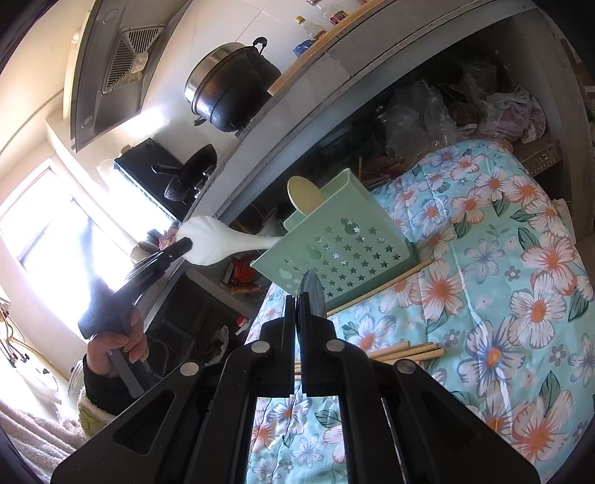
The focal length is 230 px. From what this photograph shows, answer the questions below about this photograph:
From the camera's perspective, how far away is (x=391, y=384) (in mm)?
63

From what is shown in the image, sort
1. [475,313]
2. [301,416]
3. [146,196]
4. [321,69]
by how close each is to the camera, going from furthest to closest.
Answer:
[146,196], [321,69], [301,416], [475,313]

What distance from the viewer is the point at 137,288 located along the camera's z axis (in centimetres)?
18.4

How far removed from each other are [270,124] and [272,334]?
0.37m

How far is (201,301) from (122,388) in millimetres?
1388

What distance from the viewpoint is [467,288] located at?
181 millimetres

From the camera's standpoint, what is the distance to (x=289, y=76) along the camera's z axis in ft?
0.99

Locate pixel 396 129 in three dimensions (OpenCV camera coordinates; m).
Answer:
(0.253, -0.289, 0.476)

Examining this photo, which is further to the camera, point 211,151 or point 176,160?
point 176,160

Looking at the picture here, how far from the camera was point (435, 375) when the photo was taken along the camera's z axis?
0.15 meters

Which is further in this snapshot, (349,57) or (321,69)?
(321,69)

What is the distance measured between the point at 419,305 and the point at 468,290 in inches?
2.25

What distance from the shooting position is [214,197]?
1.724 feet

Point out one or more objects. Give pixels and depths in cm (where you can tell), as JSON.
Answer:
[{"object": "single chopstick", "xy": [379, 288], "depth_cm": 27.6}, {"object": "floral cloth", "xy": [520, 298]}, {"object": "green utensil caddy", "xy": [334, 242], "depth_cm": 26.1}, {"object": "metal spoon", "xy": [314, 294]}]

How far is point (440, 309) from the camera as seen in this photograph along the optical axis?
193 mm

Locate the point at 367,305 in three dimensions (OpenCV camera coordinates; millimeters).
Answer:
(92, 74, 272)

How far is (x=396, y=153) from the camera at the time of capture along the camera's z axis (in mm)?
508

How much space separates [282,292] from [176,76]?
1164mm
